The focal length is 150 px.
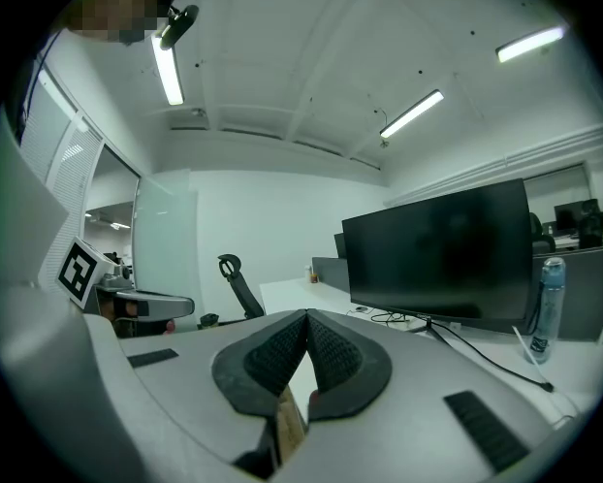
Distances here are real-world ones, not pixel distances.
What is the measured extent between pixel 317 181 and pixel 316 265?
6.272 feet

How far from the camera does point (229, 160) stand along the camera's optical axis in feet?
7.251

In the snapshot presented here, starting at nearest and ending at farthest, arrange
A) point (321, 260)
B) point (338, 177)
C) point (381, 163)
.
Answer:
point (321, 260)
point (338, 177)
point (381, 163)

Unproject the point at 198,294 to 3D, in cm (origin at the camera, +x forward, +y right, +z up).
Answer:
(180.6, -148.3, -76.1)

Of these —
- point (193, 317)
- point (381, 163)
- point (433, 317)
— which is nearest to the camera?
point (433, 317)

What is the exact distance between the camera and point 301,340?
90mm

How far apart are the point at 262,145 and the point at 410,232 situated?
2965 millimetres

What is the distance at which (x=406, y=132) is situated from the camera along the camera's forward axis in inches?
87.67

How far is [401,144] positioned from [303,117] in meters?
2.355

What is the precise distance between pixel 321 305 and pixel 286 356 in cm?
86.3

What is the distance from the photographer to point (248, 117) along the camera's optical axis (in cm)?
218.8

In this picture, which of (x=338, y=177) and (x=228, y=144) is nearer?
(x=228, y=144)

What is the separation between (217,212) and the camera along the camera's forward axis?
205.3 cm

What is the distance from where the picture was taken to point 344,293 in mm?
1026

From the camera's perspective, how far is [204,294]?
184.5cm

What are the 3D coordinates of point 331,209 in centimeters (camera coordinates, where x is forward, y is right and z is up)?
(276.7, 57.4, 63.3)

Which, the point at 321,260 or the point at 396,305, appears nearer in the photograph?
the point at 396,305

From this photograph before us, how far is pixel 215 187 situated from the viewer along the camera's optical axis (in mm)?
2081

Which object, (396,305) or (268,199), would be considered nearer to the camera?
(396,305)

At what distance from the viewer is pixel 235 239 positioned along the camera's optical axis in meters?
2.100

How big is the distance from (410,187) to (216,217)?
13.273ft

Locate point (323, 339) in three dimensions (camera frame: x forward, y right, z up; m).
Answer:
(0.077, 0.012, -0.058)

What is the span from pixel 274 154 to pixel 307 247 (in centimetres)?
187.2
